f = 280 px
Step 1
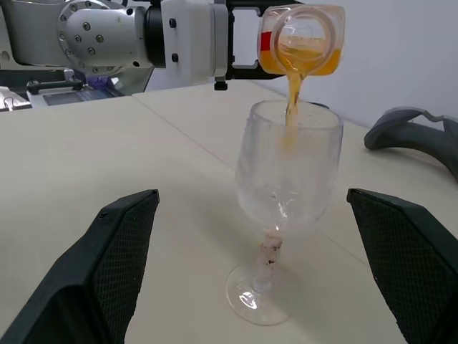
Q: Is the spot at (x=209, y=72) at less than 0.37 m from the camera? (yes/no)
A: yes
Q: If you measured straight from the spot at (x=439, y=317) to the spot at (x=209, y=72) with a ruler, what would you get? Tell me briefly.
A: The distance is about 0.189 m.
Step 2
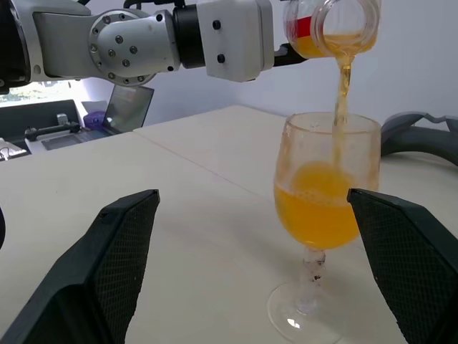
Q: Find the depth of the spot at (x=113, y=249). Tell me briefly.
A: Around 0.065 m.
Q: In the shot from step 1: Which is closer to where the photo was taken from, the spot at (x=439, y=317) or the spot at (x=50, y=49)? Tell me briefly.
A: Pretty sure it's the spot at (x=439, y=317).
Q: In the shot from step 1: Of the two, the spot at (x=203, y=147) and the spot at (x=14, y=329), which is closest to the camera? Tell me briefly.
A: That's the spot at (x=14, y=329).
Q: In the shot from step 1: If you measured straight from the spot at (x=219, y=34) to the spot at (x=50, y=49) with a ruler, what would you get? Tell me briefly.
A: Just about 0.133 m.
